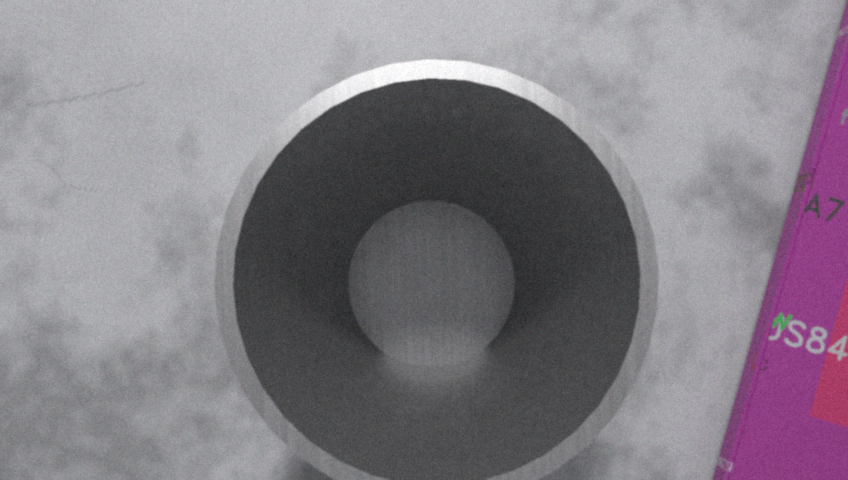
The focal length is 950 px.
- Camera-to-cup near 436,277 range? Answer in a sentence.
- The cup near 436,277 sits about 26 cm away.
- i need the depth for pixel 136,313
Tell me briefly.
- About 26 cm.
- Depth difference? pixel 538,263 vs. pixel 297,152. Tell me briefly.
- 6 cm, approximately.
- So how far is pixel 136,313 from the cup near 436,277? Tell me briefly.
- Roughly 8 cm in a straight line.
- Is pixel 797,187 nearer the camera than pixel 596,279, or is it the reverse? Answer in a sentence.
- Pixel 596,279 is nearer.
